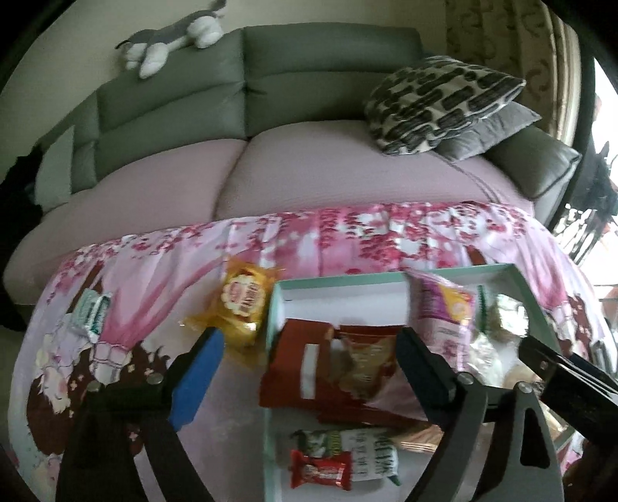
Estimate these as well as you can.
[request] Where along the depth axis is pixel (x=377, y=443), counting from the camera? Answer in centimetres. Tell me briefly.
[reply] Approximately 12.2 cm.
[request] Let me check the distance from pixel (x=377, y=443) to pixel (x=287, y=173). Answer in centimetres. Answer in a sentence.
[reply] It's about 44.1 cm.
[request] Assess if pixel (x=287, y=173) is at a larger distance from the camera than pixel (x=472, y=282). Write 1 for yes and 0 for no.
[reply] 1
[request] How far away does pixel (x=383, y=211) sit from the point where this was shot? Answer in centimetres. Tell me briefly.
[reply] Approximately 33.6 cm.
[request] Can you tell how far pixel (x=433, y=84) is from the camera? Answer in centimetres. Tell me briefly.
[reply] Approximately 36.2 cm.
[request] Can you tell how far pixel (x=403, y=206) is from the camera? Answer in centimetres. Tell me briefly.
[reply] 34.2 cm, roughly.
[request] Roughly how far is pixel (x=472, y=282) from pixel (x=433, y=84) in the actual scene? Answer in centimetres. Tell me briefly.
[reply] Roughly 45.7 cm.
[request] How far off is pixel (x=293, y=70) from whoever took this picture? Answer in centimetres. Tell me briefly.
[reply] 67.4 cm from the camera.
